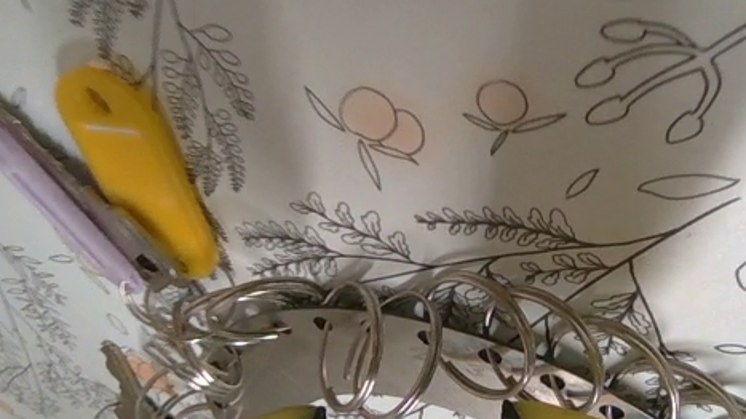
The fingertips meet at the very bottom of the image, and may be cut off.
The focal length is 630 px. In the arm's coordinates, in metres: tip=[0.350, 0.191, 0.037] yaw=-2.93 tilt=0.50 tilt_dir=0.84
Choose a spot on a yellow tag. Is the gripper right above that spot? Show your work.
Yellow tag: pixel (114, 122)
Spot straight below the gripper: (467, 298)
Error right in the image ≈ -0.063 m
Error up in the image ≈ 0.024 m
Image right, in the arm's axes = (cos(yaw), sin(yaw)) = (cos(-2.93), sin(-2.93)) = (-0.978, -0.210)
Image up, in the arm's axes = (-sin(yaw), cos(yaw)) = (0.210, -0.978)
Move = error right × image right + error up × image up = -0.063 × (-0.978, -0.210) + 0.024 × (0.210, -0.978) = (0.067, -0.010) m
New position = tip + move = (0.350, 0.191) + (0.067, -0.010) = (0.417, 0.181) m
Distance to move = √(0.067² + (-0.010)²) = 0.068 m
Lined up (within 0.02 m)? 0.068 ≥ 0.02, so no
